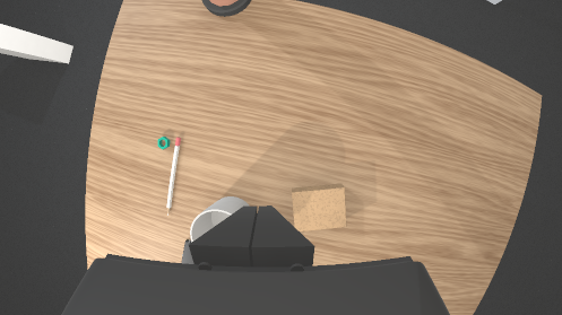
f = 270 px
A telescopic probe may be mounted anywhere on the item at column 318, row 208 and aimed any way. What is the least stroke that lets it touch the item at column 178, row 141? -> 0.198 m
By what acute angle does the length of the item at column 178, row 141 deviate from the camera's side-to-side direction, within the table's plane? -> 78°
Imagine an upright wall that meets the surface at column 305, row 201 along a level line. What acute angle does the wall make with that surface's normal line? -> 0°
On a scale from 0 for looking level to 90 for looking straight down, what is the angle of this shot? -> 83°
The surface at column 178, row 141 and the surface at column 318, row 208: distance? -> 0.252 m
